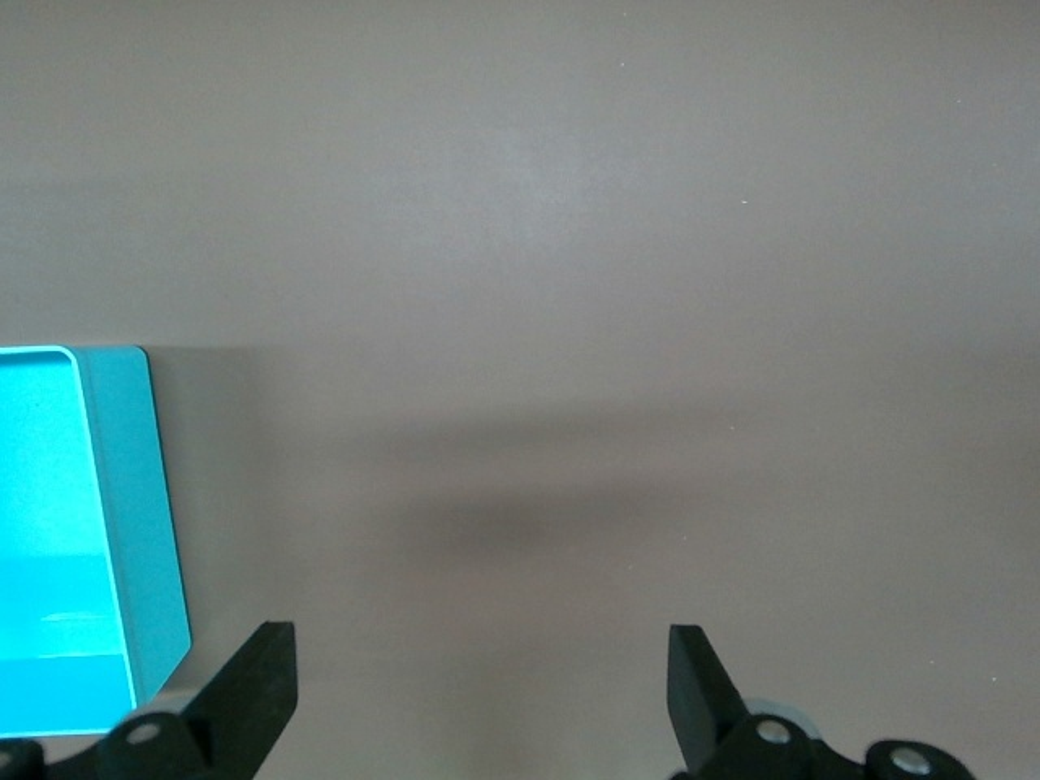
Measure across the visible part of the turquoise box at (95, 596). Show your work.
Actual size ≈ 32.4 cm
Edge pixels: (95, 348), (95, 732)
Apparent size = 732 − 348 = 384 px
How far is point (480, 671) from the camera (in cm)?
61.9
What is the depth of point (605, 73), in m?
0.517
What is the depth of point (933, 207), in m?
0.536
